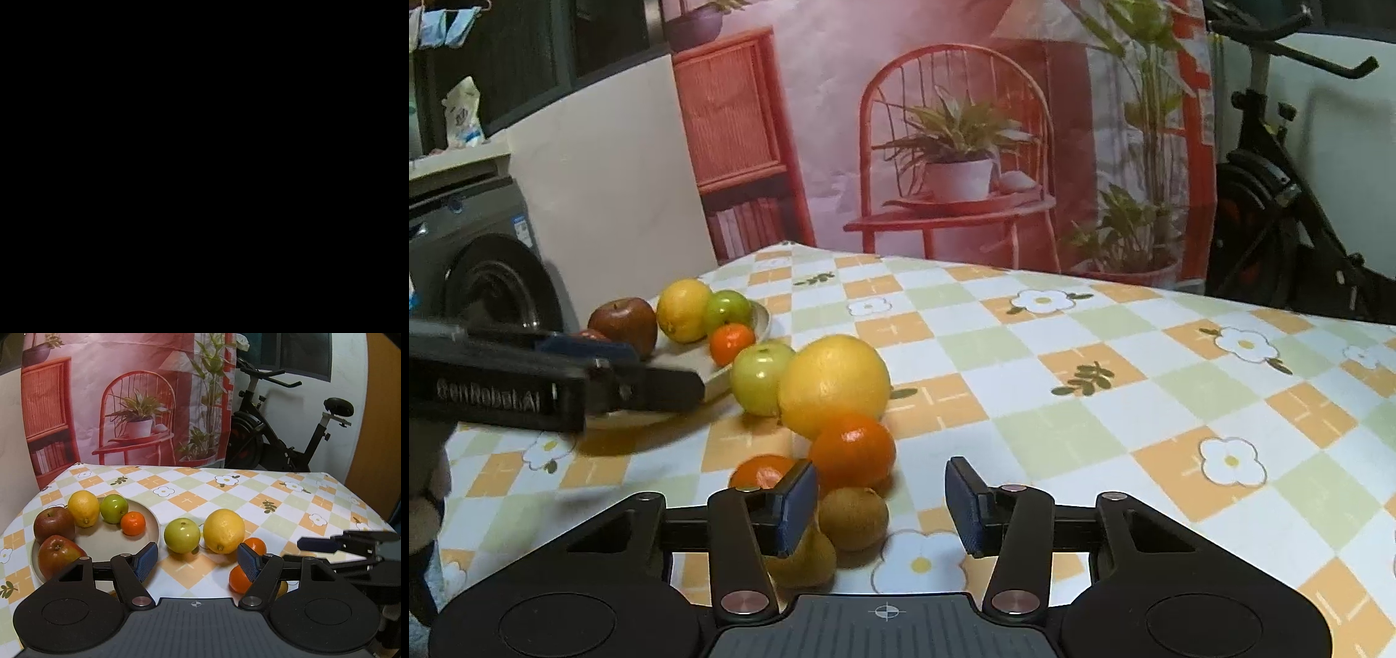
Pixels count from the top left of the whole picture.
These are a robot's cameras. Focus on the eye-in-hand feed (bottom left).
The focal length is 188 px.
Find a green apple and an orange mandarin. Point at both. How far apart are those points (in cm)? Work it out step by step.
Green apple: at (114, 508), depth ≈ 26.0 cm
Orange mandarin: at (133, 523), depth ≈ 25.1 cm
Gap across the image ≈ 3.9 cm
Depth gap = 26.0 - 25.1 = 0.9 cm
Total distance = √(gap across the image² + depth gap²) = √(3.9² + 0.9²) = 4.0 cm
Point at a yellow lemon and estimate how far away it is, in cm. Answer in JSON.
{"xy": [84, 507], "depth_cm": 23.9}
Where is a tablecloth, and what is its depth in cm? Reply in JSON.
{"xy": [250, 492], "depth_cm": 39.8}
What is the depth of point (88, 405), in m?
0.591
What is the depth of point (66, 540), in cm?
17.0
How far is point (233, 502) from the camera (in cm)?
36.2
